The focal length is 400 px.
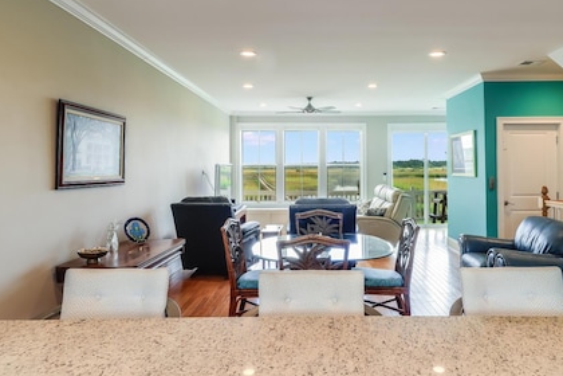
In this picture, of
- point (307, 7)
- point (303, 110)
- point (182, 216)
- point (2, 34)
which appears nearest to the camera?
point (2, 34)

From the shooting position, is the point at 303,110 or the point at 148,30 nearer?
the point at 148,30

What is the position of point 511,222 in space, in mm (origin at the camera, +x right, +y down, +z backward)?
(3113, 460, -5227)

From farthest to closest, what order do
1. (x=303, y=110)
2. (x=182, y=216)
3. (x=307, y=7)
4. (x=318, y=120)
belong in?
(x=318, y=120) > (x=303, y=110) > (x=182, y=216) > (x=307, y=7)

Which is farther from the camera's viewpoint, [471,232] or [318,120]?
[318,120]

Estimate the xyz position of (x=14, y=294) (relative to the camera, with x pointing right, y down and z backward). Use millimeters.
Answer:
(-1693, 674, -2780)

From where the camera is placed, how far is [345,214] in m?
4.75

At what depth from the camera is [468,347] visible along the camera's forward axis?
103cm

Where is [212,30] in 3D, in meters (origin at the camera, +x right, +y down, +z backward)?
(-0.61, -1.43, -3.67)

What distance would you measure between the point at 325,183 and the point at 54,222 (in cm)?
660

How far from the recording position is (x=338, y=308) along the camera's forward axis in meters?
1.44

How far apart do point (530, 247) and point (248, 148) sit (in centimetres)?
661

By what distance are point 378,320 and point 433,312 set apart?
8.43ft

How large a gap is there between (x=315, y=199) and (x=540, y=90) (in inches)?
143

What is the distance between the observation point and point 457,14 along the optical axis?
314 centimetres

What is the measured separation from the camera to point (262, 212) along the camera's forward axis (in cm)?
877

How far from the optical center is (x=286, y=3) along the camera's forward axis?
119 inches

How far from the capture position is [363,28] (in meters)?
3.52

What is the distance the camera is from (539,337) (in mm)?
1074

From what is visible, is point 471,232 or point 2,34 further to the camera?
point 471,232

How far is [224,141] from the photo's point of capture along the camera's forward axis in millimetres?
8571

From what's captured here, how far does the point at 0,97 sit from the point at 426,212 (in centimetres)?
812

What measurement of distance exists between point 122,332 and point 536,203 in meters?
5.56
